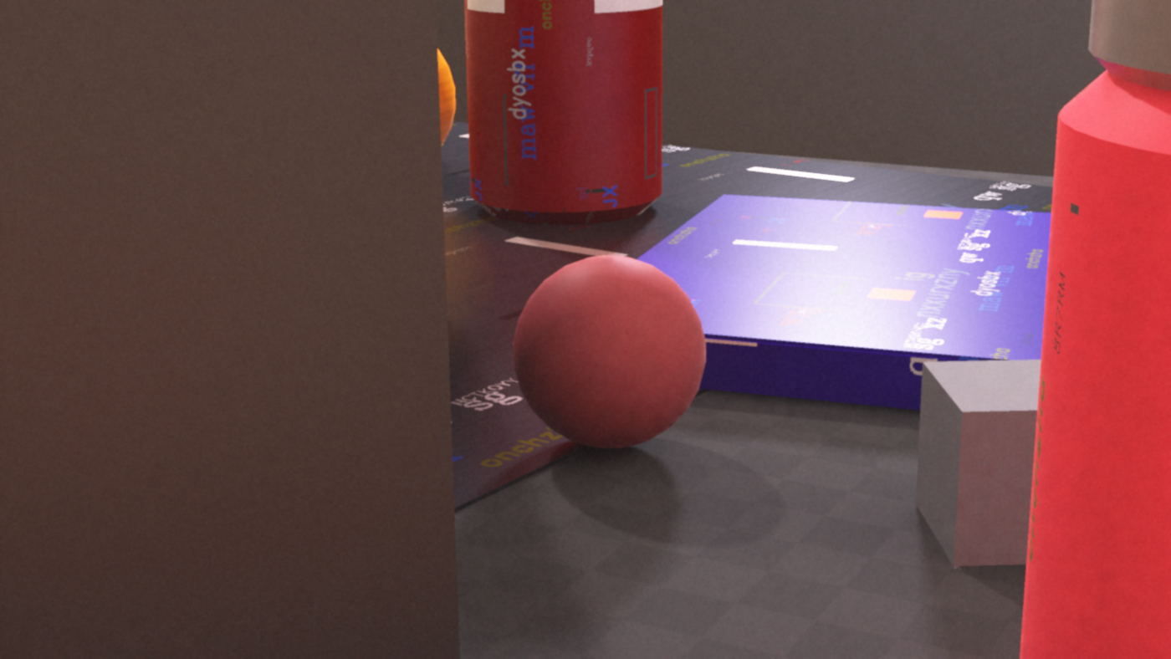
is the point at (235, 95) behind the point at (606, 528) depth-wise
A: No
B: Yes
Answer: A
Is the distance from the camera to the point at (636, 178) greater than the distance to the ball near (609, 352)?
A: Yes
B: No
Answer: A
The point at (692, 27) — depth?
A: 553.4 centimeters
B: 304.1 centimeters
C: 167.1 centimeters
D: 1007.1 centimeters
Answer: B
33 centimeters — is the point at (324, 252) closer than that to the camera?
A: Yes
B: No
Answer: A
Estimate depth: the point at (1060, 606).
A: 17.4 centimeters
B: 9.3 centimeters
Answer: A
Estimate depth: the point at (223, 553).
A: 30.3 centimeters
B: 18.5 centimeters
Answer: B
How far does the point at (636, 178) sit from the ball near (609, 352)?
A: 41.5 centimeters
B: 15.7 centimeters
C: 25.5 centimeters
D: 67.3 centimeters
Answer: C
